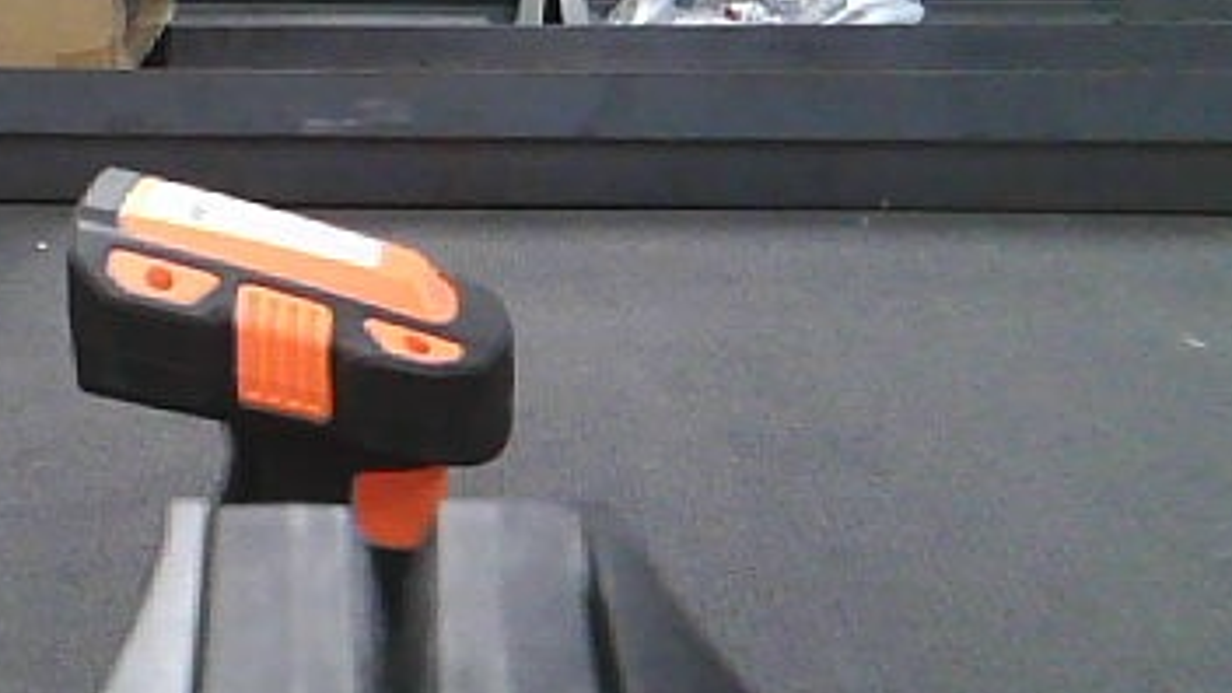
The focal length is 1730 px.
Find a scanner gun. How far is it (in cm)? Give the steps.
Position in the image: (285, 320)
Opposite edges: (70, 305), (508, 428)
Apparent span = sqrt((508 - 70)^2 + (428 - 305)^2) = 455 px
True span: about 10.1 cm
Depth = focal length * true span / apparent span = 1730 * 10.1 / 455 = 38.4 cm
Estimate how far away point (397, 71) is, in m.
0.927
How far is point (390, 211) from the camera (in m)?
0.935
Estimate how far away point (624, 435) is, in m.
0.685
